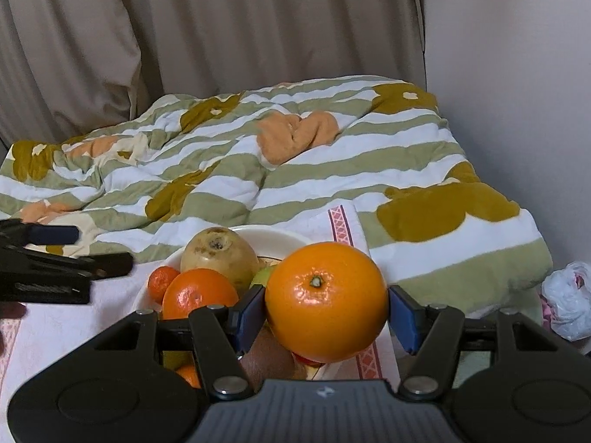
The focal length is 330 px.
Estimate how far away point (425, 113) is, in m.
0.83
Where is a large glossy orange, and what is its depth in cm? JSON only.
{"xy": [325, 297], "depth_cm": 11.7}
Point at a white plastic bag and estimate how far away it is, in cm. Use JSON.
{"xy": [572, 291], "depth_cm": 48.9}
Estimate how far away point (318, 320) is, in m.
0.11
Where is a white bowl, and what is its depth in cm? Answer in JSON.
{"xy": [270, 242], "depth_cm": 30.8}
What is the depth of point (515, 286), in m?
0.40
